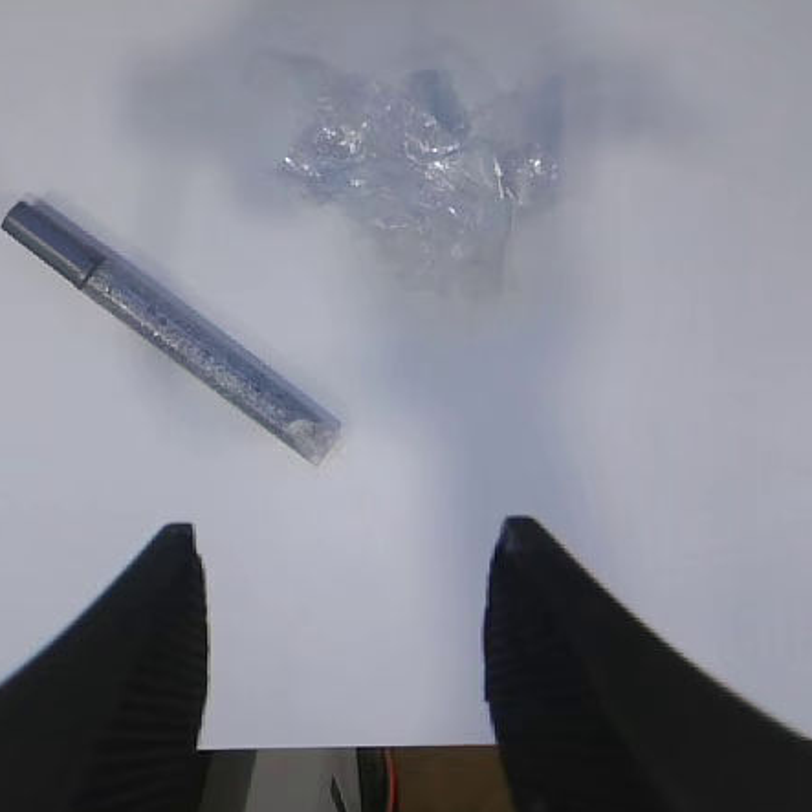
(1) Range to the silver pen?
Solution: Roughly 29.4 centimetres.
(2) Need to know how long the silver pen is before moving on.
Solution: Roughly 13.0 centimetres.
